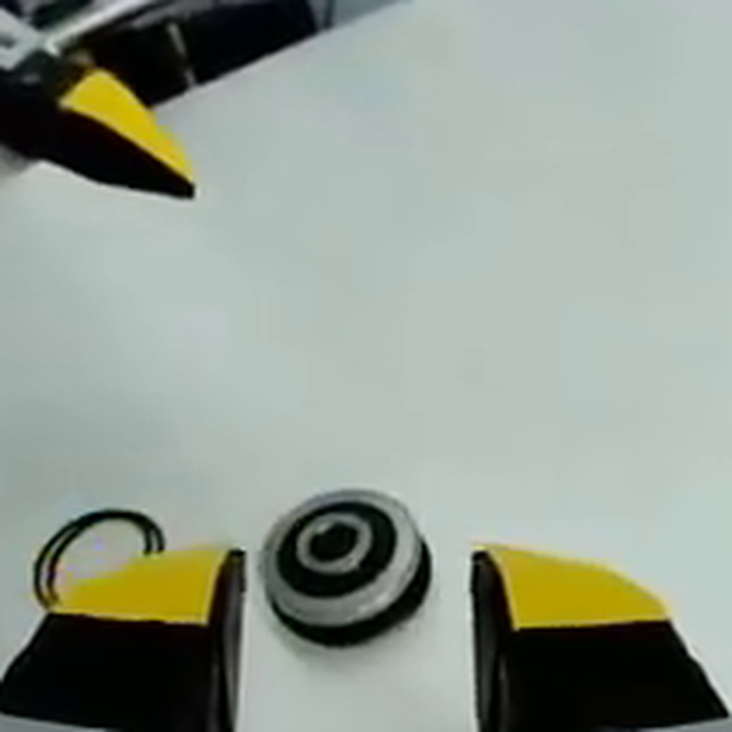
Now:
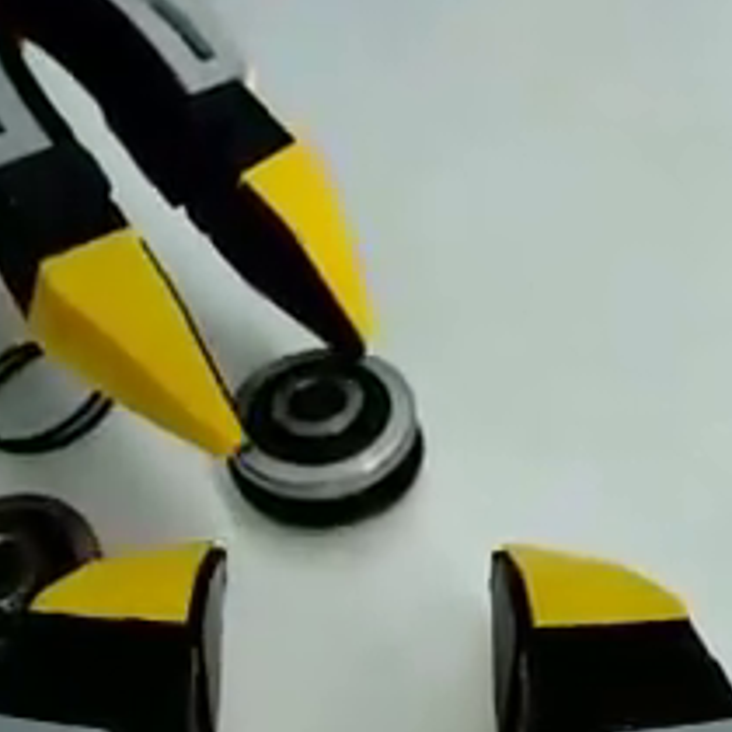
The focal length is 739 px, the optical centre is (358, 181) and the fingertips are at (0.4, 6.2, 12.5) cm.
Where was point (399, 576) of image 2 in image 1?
[412, 683]
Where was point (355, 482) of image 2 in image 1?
[370, 607]
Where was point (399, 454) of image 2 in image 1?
[407, 576]
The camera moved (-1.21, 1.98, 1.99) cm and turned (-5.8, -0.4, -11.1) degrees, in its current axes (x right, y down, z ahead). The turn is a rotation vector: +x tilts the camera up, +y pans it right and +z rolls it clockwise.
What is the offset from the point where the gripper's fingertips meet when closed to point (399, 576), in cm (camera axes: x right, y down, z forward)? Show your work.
Match in image 1: (412, 683)
Lens distortion: too large to triangulate
Estimated depth ≈ 13.3 cm
Right of the camera ≈ 0.8 cm
Down from the camera ≈ 7.9 cm
From the fingertips = (right, down, depth) - fingertips = (0.8, 7.9, 13.3) - (0.4, 6.2, 12.5) = (0.4, 1.7, 0.8) cm
Would closing now pinch that exact spot? maybe
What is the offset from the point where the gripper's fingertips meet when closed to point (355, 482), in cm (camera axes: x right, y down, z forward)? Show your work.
Match in image 1: (370, 607)
Lens distortion: too large to triangulate
Estimated depth ≈ 13.7 cm
Right of the camera ≈ -0.1 cm
Down from the camera ≈ 5.9 cm
From the fingertips = (right, down, depth) - fingertips = (-0.1, 5.9, 13.7) - (0.4, 6.2, 12.5) = (-0.5, -0.3, 1.2) cm
Would closing now pinch that exact spot? maybe
